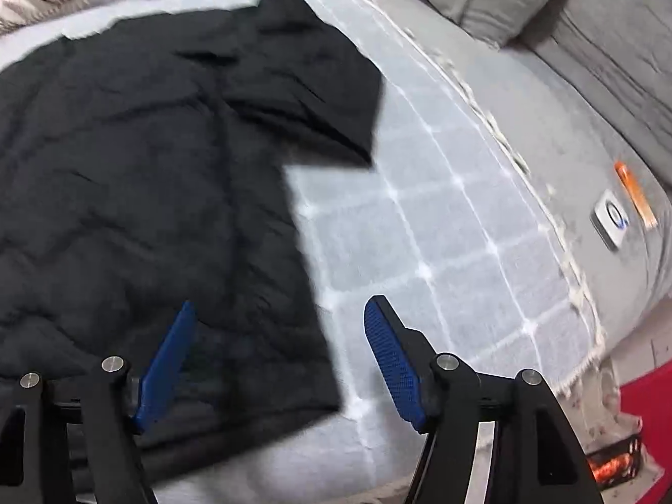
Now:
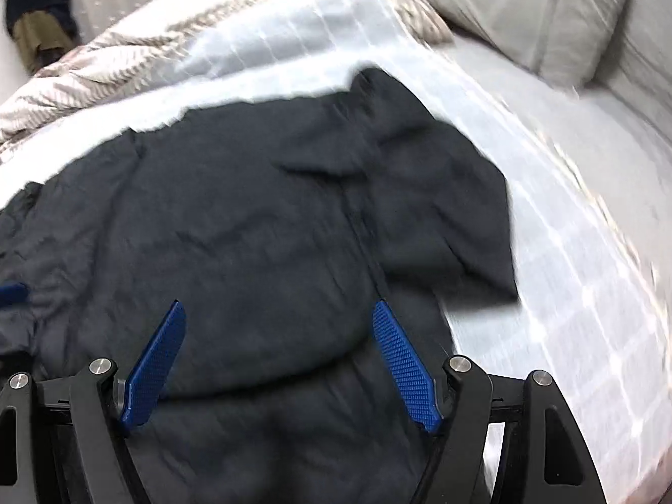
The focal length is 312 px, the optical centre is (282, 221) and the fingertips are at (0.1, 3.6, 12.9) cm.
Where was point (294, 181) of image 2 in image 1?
[184, 61]
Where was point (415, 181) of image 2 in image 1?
[282, 57]
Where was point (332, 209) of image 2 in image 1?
[207, 77]
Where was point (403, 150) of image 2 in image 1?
[279, 37]
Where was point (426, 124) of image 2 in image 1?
[309, 23]
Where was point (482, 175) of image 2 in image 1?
[352, 63]
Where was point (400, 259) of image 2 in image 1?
[247, 100]
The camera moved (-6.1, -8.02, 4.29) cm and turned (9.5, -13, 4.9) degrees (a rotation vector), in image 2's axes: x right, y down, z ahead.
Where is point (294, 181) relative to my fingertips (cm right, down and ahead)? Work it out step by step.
In image 1: (184, 61)
Lens distortion: too large to triangulate
Depth by eye ~ 30.9 cm
Right of the camera = (x - centre x) * depth / focal length = (294 - 282) * 30.9 / 312 = 1.2 cm
Down from the camera = (y - centre y) * depth / focal length = (181 - 221) * 30.9 / 312 = -4.0 cm
Offset = (right, down, depth) - fingertips = (1.2, -4.0, 30.9) - (0.1, 3.6, 12.9) = (1.1, -7.6, 18.0) cm
Would the fingertips close on that exact spot? no
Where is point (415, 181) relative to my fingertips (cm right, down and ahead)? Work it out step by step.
In image 1: (282, 57)
Lens distortion: too large to triangulate
Depth by eye ~ 24.7 cm
Right of the camera ~ 11.3 cm
Down from the camera ~ -3.4 cm
Offset = (right, down, depth) - fingertips = (11.3, -3.4, 24.7) - (0.1, 3.6, 12.9) = (11.2, -7.0, 11.8) cm
Would the fingertips close on that exact spot? no
